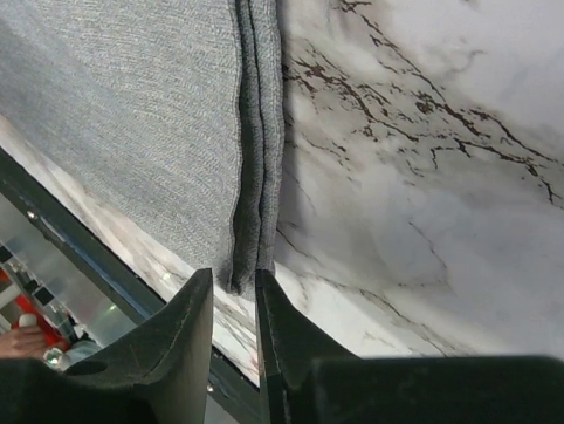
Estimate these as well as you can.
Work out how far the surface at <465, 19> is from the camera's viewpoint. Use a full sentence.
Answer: From the viewpoint of this photo, the surface at <465, 19> is 0.082 m away.
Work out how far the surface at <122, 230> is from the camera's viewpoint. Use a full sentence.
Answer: From the viewpoint of this photo, the surface at <122, 230> is 0.292 m away.
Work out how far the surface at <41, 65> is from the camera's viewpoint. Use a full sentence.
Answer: From the viewpoint of this photo, the surface at <41, 65> is 0.185 m away.
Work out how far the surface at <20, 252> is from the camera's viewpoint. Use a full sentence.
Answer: From the viewpoint of this photo, the surface at <20, 252> is 0.724 m away.
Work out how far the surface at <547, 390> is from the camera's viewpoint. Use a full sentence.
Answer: From the viewpoint of this photo, the surface at <547, 390> is 0.034 m away.
